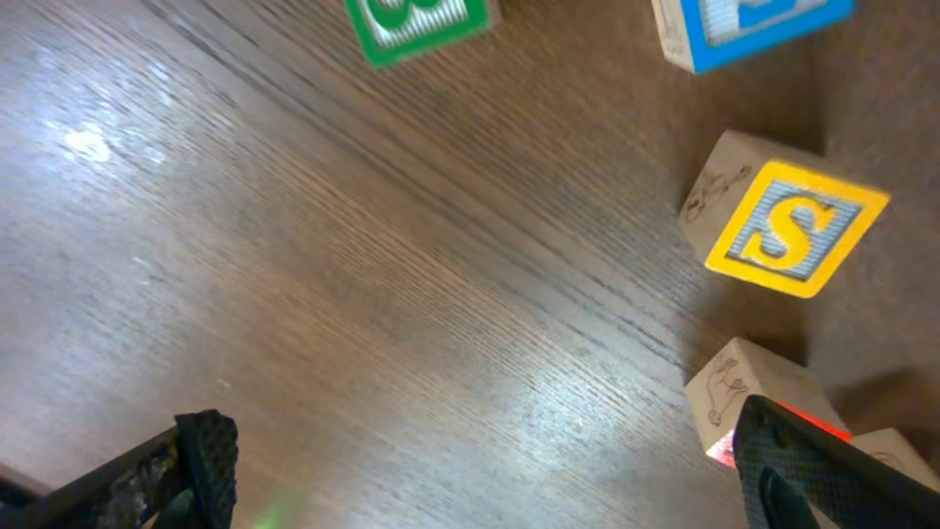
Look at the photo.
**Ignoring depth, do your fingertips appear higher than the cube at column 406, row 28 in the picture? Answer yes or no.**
no

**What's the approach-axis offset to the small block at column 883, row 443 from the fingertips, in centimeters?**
5.5

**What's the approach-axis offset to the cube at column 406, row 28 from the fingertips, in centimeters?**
4.8

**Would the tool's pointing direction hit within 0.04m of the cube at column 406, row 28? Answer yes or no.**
no

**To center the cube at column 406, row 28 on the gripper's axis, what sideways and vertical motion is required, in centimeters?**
left 1.4, up 7.3

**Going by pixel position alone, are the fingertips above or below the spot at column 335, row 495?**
above

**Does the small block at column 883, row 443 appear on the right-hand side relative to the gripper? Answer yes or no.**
yes

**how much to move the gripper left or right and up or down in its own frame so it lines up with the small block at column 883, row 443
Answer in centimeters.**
right 15.0, down 6.0

